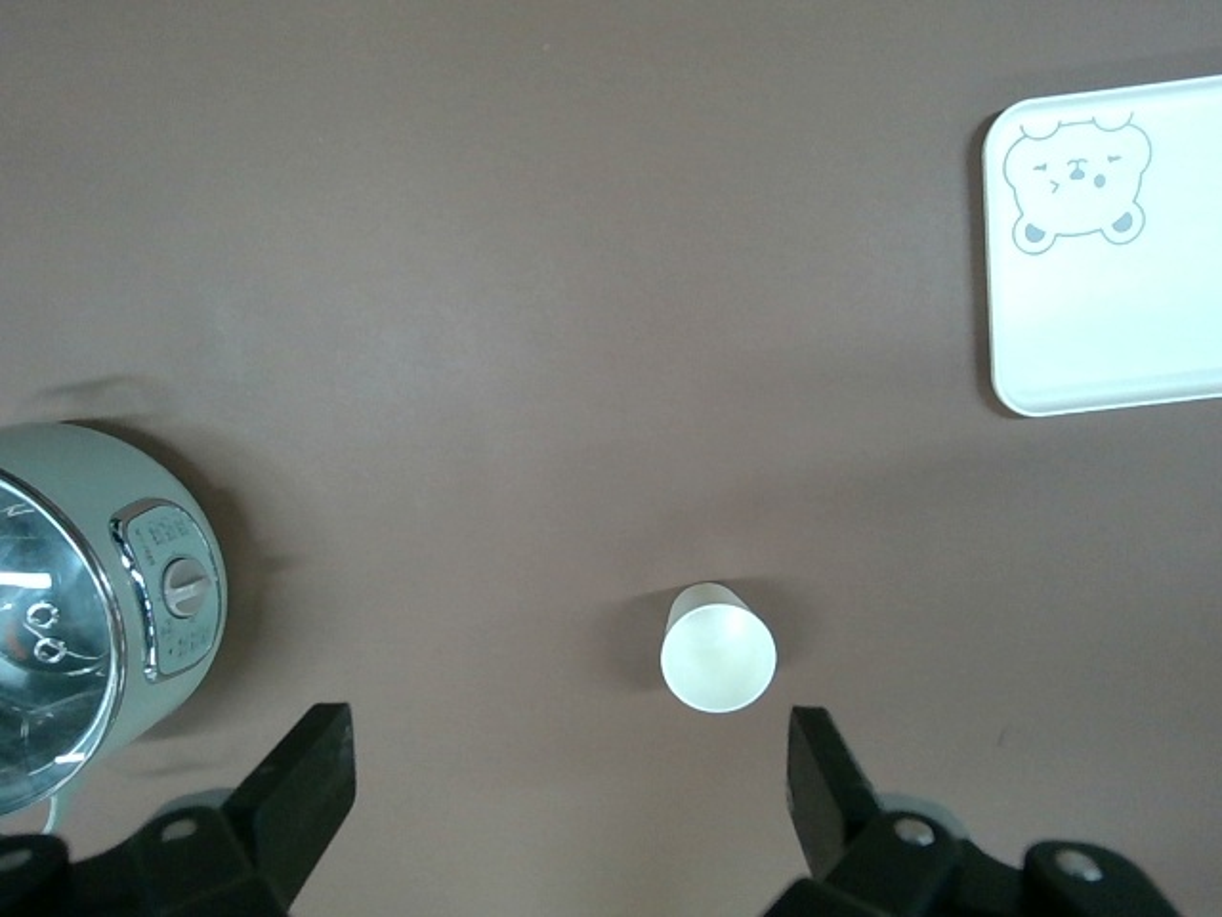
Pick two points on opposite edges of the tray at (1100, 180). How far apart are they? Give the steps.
Physical size ≈ 22.2 cm
Edges: (1100, 93), (1113, 408)
Apparent size = √((1113 − 1100)² + (408 − 93)²) = 315 px
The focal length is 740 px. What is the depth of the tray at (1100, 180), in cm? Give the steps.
Depth = focal length × physical size / apparent size = 740 × 22.2 / 315 = 52.2 cm
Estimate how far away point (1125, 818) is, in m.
0.59
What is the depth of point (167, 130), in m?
0.54
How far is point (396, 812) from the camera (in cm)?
61.1
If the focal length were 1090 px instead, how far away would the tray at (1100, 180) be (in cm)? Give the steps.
Depth = focal length × physical size / apparent size = 1090 × 22.2 / 315 = 76.8 cm
